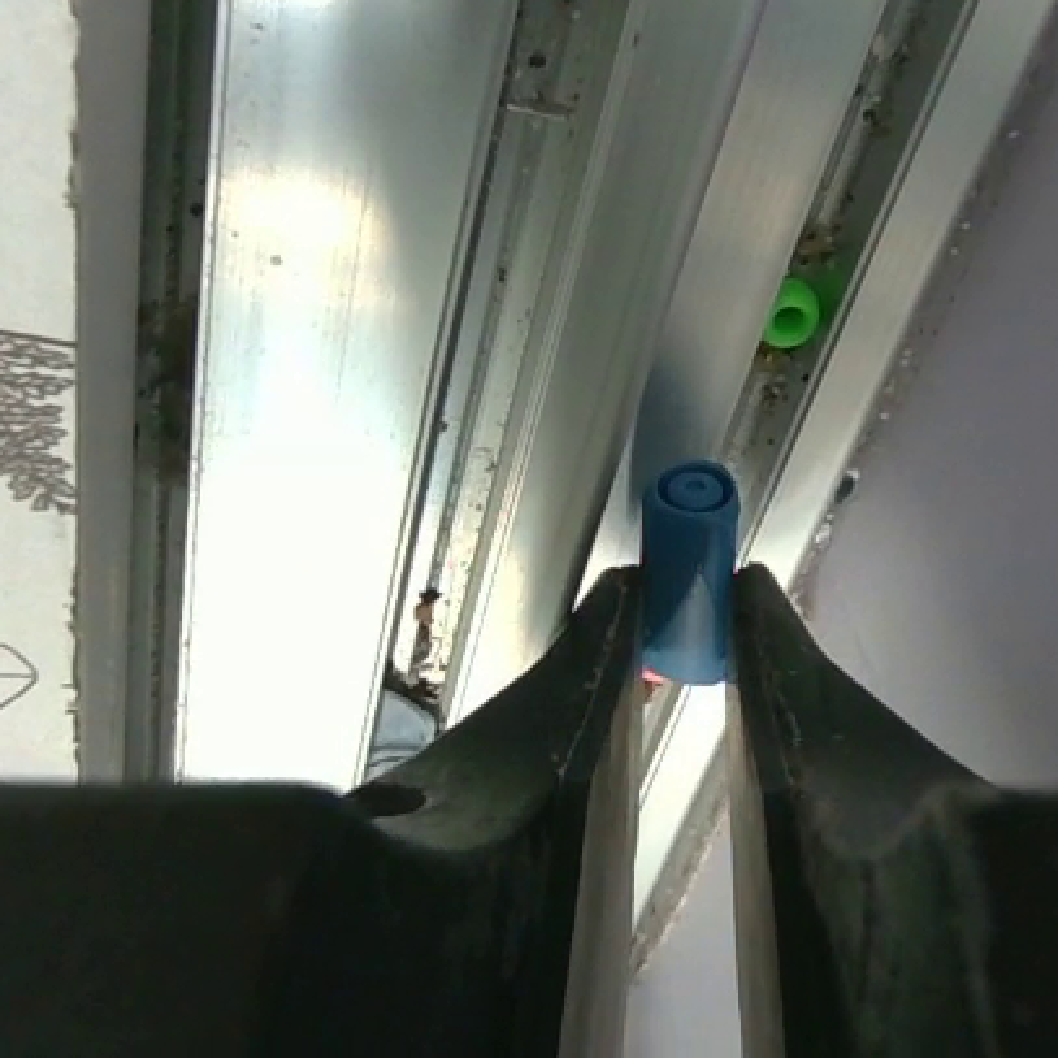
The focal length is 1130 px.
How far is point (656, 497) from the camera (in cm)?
13.4
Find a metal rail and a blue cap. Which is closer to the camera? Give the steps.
Metal rail: at (357, 201), depth ≈ 9.4 cm
Blue cap: at (690, 565), depth ≈ 13.4 cm
Compare the depths: 9.4 < 13.4
Closer: metal rail
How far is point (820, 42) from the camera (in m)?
0.124
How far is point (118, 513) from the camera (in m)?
0.100
